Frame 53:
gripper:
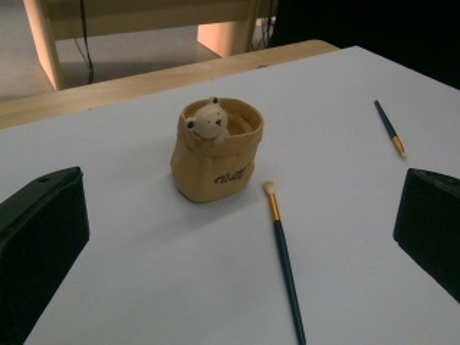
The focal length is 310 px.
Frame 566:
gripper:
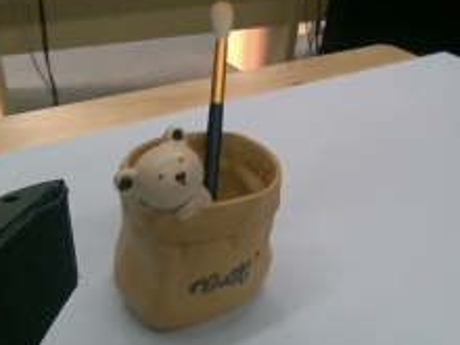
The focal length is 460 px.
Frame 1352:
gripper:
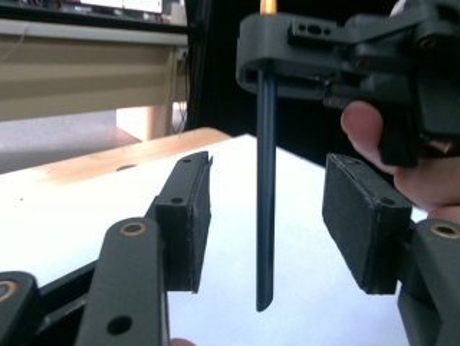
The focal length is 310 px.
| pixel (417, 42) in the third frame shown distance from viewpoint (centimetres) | 10.8 |
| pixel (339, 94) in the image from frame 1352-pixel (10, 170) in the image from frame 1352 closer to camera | pixel (339, 94) in the image from frame 1352 |
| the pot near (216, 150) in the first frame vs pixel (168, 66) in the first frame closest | pot near (216, 150) in the first frame |
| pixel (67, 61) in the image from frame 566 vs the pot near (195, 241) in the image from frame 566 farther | pixel (67, 61) in the image from frame 566 |
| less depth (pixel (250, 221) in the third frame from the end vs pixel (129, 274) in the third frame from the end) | pixel (129, 274) in the third frame from the end |
